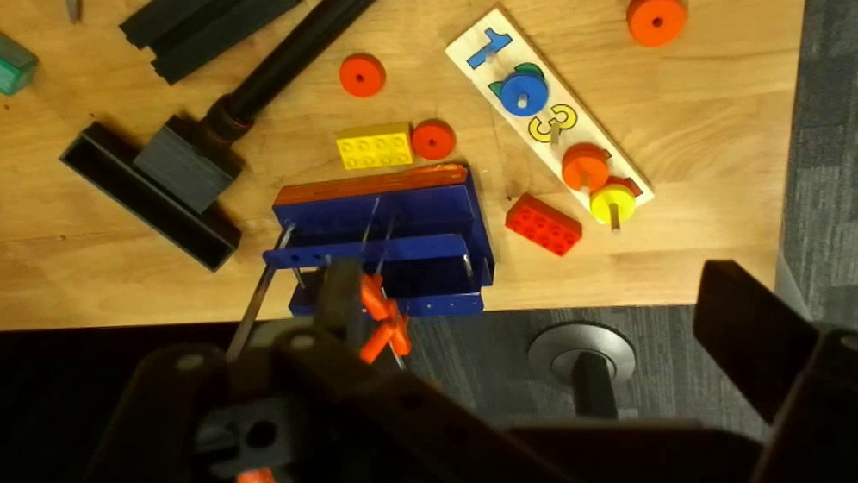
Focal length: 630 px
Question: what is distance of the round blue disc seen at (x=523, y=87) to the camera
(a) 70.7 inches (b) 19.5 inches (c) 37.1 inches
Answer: b

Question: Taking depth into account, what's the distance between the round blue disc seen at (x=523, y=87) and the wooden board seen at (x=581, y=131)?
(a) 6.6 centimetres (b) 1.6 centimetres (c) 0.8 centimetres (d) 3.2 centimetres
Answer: a

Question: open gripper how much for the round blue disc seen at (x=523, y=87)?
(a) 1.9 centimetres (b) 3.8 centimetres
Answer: b

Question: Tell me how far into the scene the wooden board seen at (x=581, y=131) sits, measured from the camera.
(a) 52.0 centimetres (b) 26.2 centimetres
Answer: a

